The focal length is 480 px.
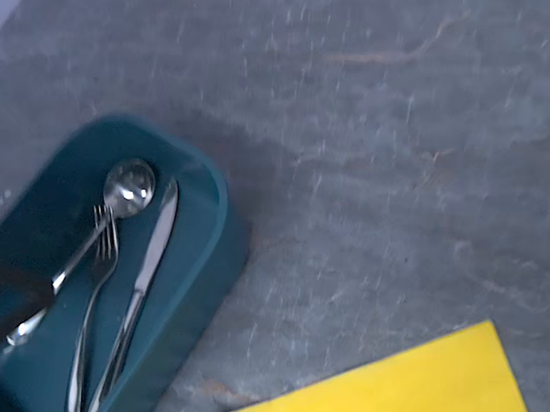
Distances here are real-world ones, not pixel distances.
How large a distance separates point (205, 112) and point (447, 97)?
8.24 inches

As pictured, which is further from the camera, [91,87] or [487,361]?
[91,87]

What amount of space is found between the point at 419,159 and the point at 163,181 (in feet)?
0.695

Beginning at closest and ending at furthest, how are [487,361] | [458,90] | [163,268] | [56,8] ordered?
1. [487,361]
2. [458,90]
3. [163,268]
4. [56,8]

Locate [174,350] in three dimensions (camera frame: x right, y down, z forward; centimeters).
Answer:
(-6.5, 9.1, 32.6)

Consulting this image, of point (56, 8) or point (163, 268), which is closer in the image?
point (163, 268)

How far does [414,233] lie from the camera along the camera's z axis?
1.076ft

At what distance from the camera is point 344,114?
392 mm

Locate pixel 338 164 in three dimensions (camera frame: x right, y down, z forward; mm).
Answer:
(52, -30, 374)

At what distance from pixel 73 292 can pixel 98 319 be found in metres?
0.036

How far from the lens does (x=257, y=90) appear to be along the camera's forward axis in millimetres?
435

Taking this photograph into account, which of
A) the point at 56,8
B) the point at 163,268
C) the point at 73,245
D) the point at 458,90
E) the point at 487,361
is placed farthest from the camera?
the point at 56,8

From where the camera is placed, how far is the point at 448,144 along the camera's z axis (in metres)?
0.347

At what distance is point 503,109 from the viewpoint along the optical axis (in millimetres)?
344

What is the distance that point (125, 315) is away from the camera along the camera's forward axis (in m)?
0.380

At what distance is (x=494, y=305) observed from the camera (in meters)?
0.289

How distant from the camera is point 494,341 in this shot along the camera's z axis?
0.278 metres

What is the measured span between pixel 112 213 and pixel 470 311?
0.294 meters

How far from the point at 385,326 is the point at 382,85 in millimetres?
187

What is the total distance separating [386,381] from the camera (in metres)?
0.292

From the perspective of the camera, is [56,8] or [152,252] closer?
[152,252]

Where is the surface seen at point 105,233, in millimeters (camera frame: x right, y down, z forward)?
(-138, 23, 422)

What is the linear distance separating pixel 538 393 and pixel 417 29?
282 mm
